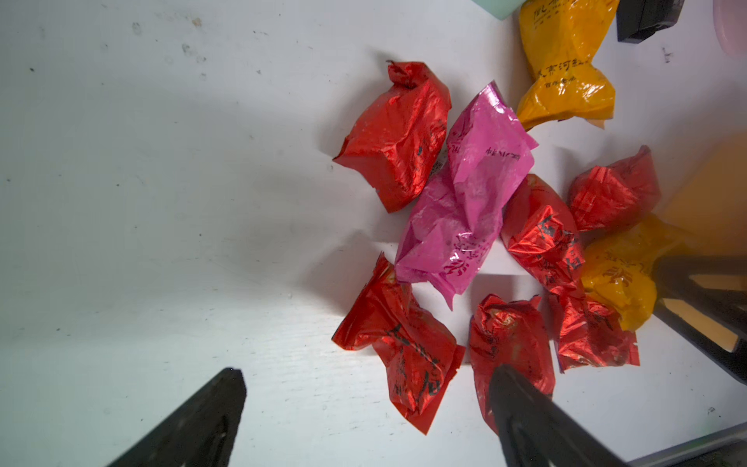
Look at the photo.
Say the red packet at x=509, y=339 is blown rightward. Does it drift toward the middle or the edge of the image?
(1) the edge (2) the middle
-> 1
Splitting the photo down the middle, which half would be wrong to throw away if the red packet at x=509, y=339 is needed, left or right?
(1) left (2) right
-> 2
